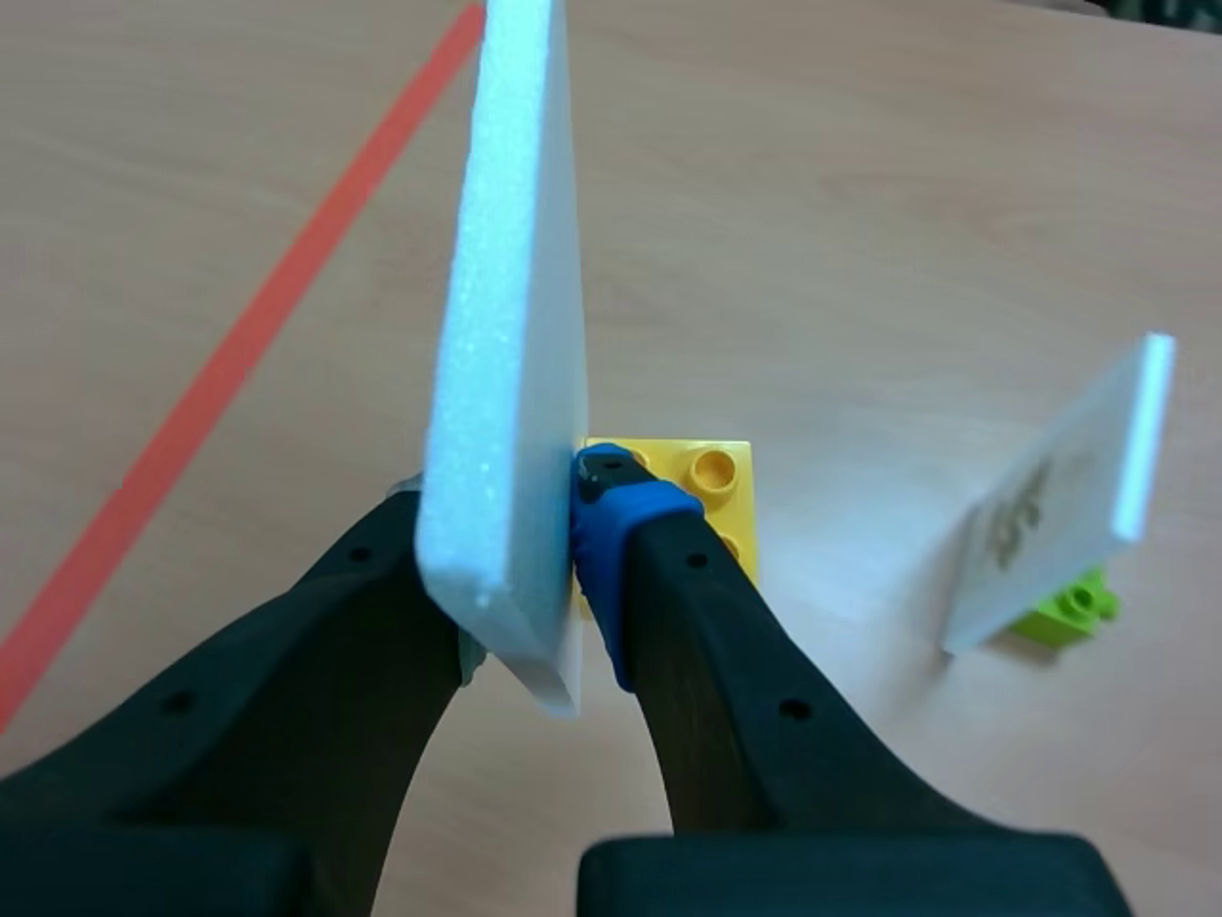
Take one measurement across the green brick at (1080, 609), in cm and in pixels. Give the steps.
Physical size ≈ 3.1 cm
Opposite edges: (1029, 641), (1110, 591)
Size in pixels = √((1110 - 1029)² + (641 - 591)²) = 95 px
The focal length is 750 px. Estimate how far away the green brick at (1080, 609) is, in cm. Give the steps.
Depth = focal length · physical size / size in pixels = 750 · 3.1 / 95 = 24.5 cm
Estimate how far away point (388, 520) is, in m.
0.100
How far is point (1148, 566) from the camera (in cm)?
26.7
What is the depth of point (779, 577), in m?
0.266
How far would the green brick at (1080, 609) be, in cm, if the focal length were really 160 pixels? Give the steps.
Depth = focal length · physical size / size in pixels = 160 · 3.1 / 95 = 5.2 cm
